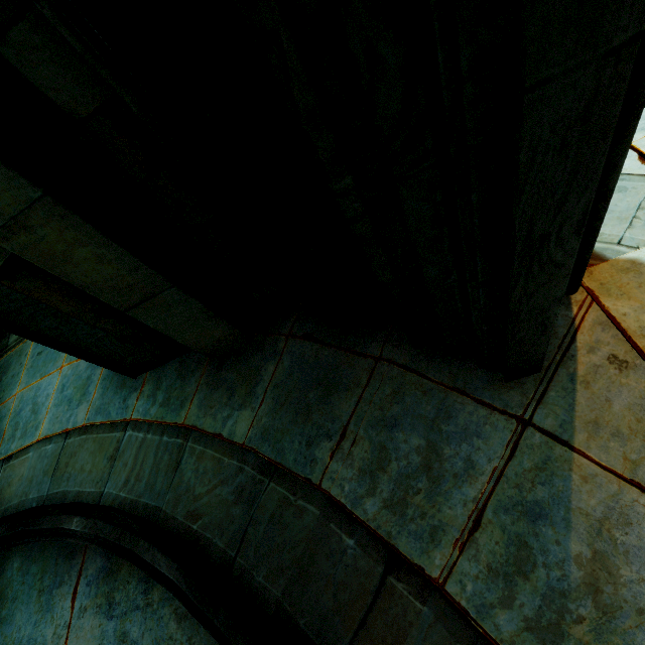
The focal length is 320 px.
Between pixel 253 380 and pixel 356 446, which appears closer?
pixel 356 446

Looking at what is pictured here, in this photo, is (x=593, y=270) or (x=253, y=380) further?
(x=253, y=380)

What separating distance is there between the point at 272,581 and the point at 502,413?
1.66 m

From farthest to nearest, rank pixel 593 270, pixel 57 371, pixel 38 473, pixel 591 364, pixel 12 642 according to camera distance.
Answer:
pixel 57 371 → pixel 38 473 → pixel 12 642 → pixel 593 270 → pixel 591 364

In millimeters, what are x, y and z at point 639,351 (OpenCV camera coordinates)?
(1637, 148, 1666)

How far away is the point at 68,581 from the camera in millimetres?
2629

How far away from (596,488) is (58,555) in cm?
399

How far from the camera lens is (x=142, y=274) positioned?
2072mm

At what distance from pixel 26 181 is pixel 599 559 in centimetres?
309

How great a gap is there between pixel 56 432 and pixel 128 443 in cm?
126

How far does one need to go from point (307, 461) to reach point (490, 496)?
3.57 ft

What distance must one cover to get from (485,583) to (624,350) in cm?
138

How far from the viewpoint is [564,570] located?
143 centimetres

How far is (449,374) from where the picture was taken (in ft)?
6.68

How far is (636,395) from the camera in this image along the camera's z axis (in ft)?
5.26

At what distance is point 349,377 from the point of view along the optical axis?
2328 mm

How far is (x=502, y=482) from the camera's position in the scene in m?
1.67

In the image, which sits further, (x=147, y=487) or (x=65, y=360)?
(x=65, y=360)

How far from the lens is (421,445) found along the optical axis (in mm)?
1913

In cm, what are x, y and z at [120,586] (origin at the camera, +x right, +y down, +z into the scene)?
(-151, 196, 240)

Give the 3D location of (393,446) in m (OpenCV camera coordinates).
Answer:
(0.44, 0.76, 1.98)

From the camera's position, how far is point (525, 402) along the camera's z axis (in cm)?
179

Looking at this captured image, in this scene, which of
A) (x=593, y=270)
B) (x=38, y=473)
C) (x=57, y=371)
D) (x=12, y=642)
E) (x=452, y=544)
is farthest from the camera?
(x=57, y=371)
